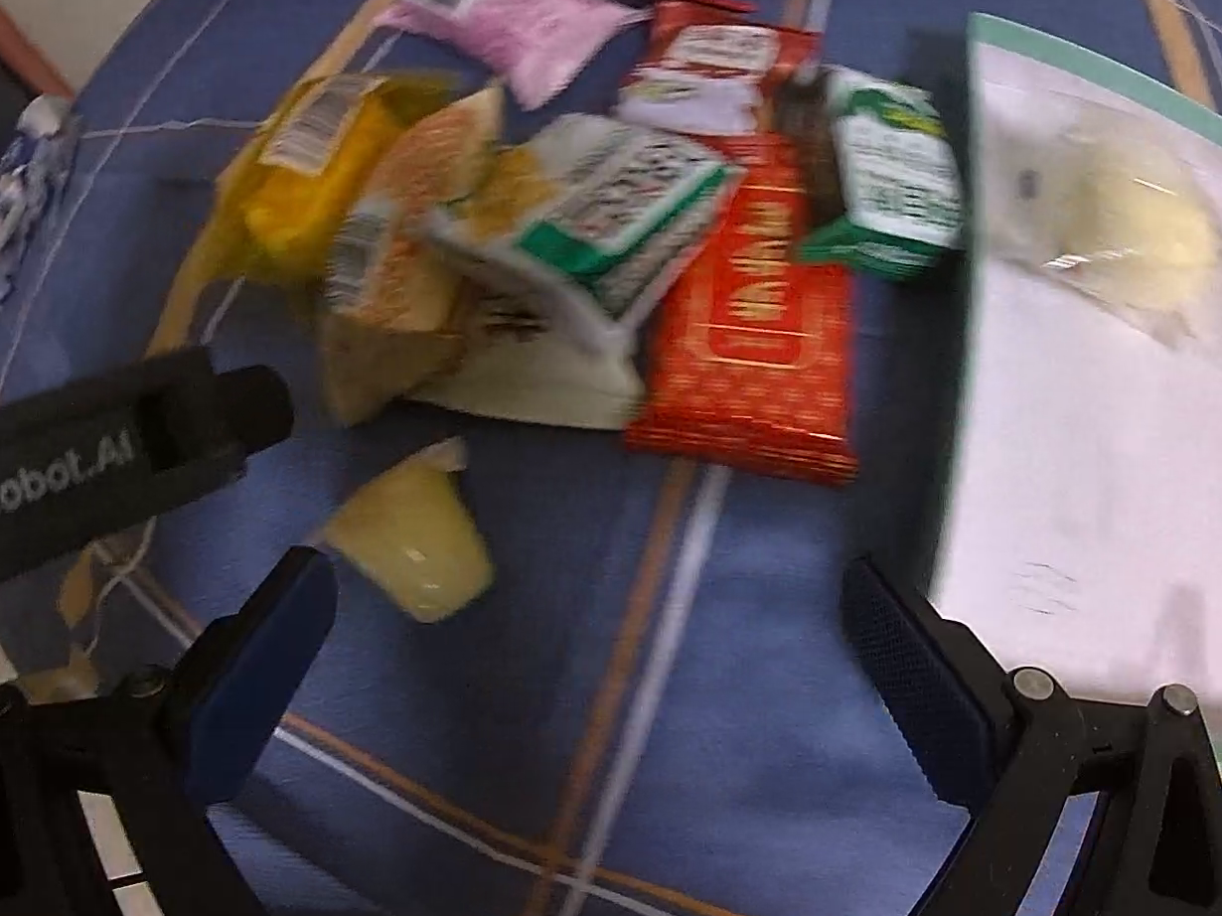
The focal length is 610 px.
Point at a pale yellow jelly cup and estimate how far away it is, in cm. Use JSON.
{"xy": [419, 547], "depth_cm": 14.1}
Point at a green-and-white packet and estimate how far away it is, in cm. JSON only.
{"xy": [623, 220], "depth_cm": 13.9}
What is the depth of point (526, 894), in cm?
12.3
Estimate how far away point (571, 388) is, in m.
0.164
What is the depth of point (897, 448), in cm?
14.8
